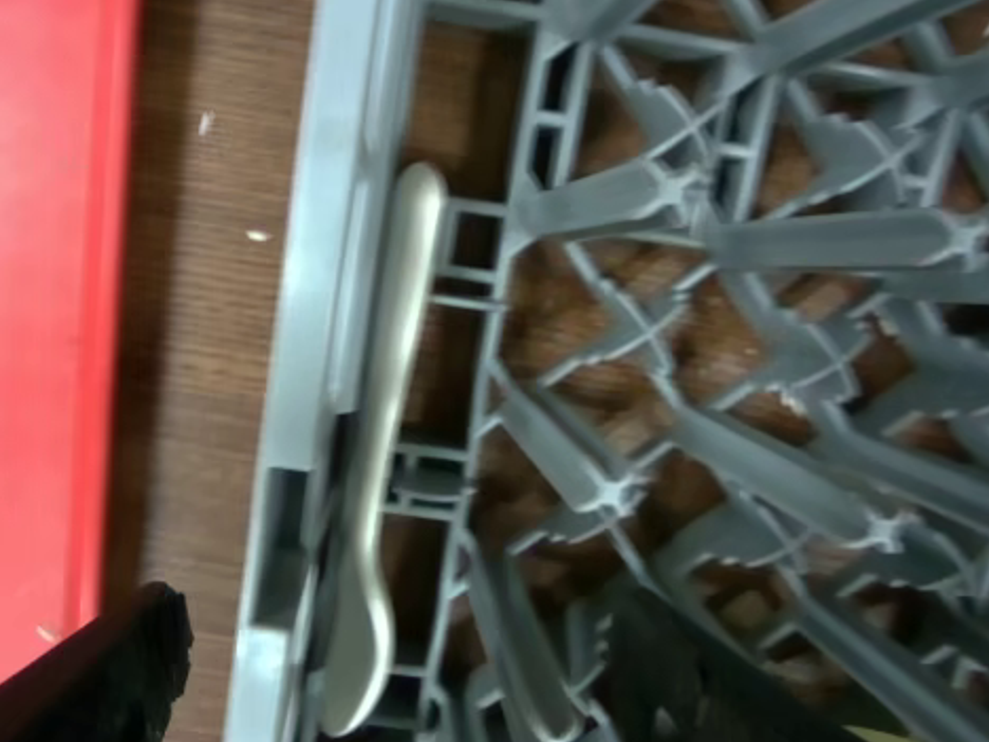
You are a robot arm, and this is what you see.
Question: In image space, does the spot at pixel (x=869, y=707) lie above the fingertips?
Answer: no

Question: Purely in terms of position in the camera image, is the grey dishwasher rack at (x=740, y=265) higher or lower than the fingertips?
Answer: higher

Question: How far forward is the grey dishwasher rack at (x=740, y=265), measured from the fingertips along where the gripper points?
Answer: 10.7 cm

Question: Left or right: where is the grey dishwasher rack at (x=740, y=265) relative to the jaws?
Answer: right

